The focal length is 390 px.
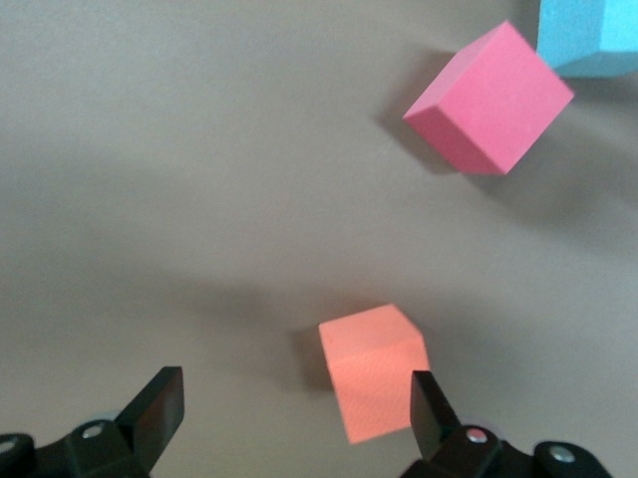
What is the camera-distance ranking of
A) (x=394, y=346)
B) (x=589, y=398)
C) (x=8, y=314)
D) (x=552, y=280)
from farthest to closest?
(x=589, y=398), (x=552, y=280), (x=8, y=314), (x=394, y=346)

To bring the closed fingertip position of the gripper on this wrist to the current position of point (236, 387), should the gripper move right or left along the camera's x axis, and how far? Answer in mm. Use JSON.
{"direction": "left", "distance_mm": 54}

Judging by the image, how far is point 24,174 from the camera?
249 millimetres

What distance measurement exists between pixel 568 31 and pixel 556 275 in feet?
0.567

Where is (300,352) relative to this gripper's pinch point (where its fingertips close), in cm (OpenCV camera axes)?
(-0.6, 2.0, 12.6)

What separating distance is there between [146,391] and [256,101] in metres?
0.194

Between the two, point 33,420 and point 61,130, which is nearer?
point 61,130

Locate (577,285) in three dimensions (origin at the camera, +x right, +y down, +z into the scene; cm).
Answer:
(20.4, 3.4, 30.6)

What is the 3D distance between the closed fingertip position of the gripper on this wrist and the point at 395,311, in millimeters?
129

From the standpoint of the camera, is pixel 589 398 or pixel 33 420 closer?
pixel 33 420

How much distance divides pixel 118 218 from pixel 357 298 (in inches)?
6.94

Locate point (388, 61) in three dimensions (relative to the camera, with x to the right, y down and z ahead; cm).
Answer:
(4.5, -12.4, 26.1)

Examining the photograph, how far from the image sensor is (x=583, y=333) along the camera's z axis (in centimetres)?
31.4

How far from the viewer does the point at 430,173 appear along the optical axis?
0.910ft

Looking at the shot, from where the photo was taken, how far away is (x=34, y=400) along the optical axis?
27.6 centimetres

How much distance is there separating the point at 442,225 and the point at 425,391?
0.174 m

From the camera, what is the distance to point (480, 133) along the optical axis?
21.7 cm

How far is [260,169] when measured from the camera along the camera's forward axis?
10.41 inches

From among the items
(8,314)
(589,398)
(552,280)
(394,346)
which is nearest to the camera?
(394,346)

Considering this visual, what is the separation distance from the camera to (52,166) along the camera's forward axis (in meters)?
0.250

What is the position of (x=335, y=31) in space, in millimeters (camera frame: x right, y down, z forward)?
(9, -140, 254)

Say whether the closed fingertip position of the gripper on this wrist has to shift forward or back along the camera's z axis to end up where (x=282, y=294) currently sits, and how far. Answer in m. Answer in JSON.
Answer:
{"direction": "forward", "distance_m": 0.117}

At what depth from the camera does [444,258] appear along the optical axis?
11.40 inches

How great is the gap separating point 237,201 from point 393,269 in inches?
4.82

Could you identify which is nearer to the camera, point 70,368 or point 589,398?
point 70,368

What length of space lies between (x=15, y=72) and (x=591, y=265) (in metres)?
0.428

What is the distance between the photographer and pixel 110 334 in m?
0.273
